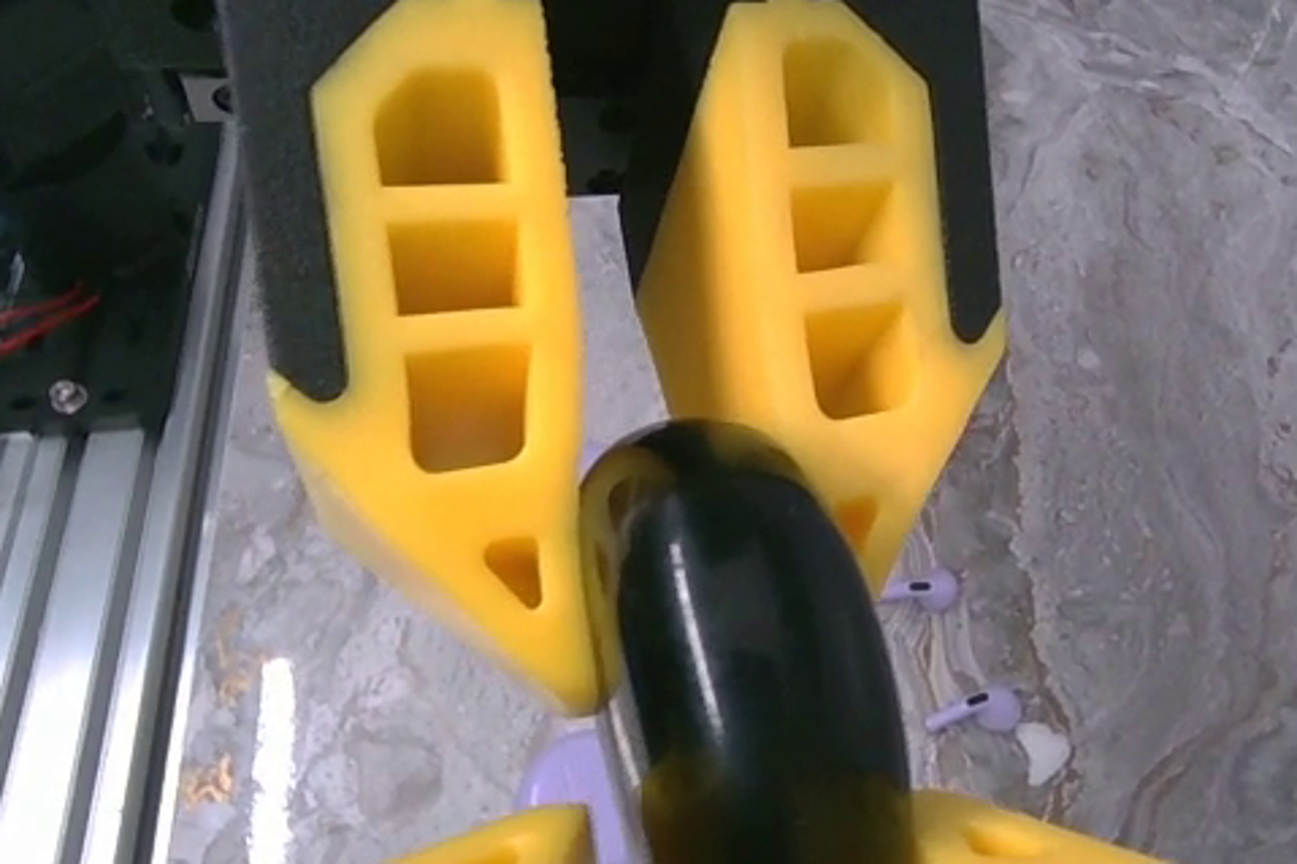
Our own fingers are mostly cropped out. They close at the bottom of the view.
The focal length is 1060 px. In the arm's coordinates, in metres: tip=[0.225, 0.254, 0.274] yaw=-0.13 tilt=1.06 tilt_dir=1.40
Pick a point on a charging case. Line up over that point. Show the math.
Charging case: at (743, 705)
Going straight down, the gripper lands at: (743, 848)
Offset right in the image: about -0.001 m
Offset up in the image: about 0.003 m
Image right, in the arm's axes = (cos(yaw), sin(yaw)) = (cos(-0.13), sin(-0.13)) = (0.992, -0.130)
Image up, in the arm's axes = (-sin(yaw), cos(yaw)) = (0.130, 0.992)
Move = offset right * image right + offset up * image up = -0.001 * (0.992, -0.130) + 0.003 * (0.130, 0.992) = (-0.001, 0.003) m
Goal = tip + move = (0.225, 0.254) + (-0.001, 0.003) = (0.224, 0.257) m
Length of the move = sqrt((-0.001)^2 + 0.003^2) = 0.003 m
Lined up before the move (within 0.02 m)? 0.003 < 0.02, so yes
